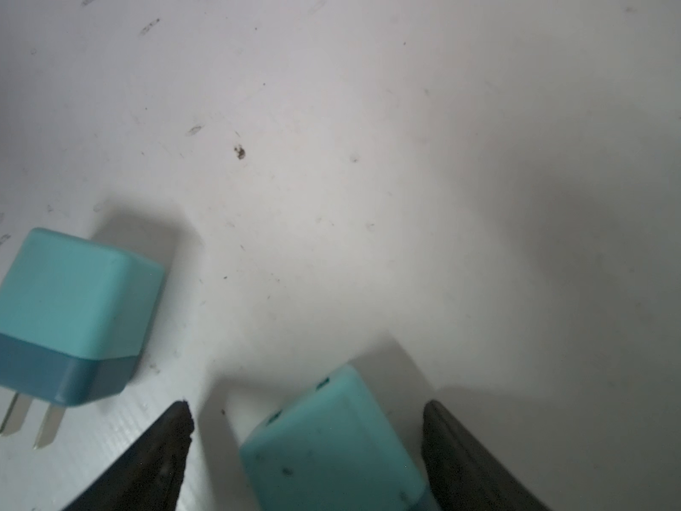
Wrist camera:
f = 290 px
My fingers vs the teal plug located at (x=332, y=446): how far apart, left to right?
Right: 0.008 m
